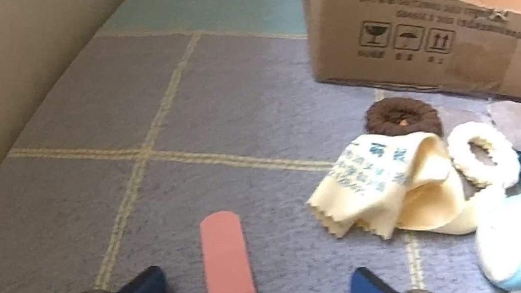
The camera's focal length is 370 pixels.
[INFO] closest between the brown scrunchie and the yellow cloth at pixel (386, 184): the yellow cloth
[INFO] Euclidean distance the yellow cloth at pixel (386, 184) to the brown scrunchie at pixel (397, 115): 8.2 centimeters
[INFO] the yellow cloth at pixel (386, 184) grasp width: 4.9 centimeters
